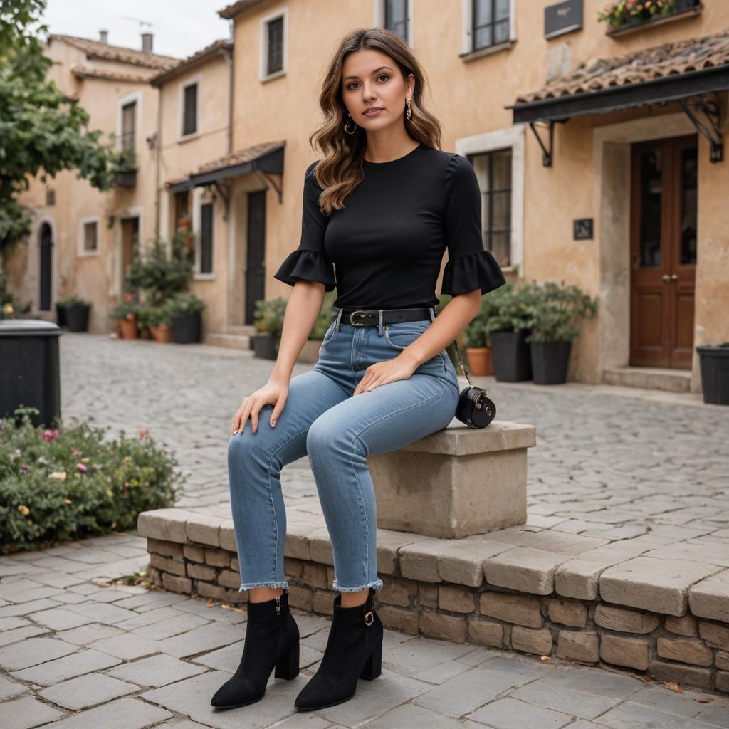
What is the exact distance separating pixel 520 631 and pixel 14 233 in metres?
22.2

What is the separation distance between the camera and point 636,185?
436 inches

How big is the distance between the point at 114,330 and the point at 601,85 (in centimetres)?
1502

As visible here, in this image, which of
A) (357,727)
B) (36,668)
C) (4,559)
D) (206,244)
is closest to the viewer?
(357,727)

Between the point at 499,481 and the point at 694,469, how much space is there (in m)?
2.84

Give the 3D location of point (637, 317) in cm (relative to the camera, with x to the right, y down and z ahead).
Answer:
(308, -53, 1116)

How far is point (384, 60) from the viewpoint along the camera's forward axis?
10.1ft

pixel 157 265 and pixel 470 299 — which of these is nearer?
pixel 470 299

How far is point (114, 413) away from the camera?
8789 mm

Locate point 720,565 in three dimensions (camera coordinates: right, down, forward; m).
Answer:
(1.03, 0.58, 2.85)

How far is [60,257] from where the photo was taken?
25266 mm

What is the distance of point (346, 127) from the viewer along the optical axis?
322 cm

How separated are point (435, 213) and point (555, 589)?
3.89 feet

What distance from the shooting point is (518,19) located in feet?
39.0

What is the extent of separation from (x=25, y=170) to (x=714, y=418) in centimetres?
955

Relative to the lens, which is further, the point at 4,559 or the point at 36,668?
the point at 4,559

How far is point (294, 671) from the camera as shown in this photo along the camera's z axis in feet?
9.24

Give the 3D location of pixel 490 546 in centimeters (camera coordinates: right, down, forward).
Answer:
(40, 58, 316)

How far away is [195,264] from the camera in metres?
19.3

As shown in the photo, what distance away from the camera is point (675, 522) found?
4324 millimetres

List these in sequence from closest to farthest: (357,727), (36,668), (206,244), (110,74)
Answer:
(357,727)
(36,668)
(206,244)
(110,74)

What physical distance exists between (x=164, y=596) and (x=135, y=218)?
1924cm

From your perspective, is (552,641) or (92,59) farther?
(92,59)
